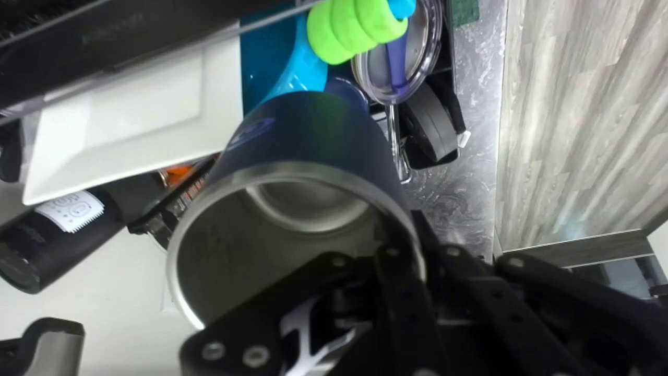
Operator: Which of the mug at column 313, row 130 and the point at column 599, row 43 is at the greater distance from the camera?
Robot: The point at column 599, row 43
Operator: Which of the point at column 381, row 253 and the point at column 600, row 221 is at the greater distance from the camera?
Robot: The point at column 600, row 221
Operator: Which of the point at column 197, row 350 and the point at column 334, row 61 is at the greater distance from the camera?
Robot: The point at column 334, row 61
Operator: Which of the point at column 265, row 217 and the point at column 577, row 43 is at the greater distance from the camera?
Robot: The point at column 577, row 43
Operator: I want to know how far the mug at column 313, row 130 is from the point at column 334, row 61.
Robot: 12.0 centimeters
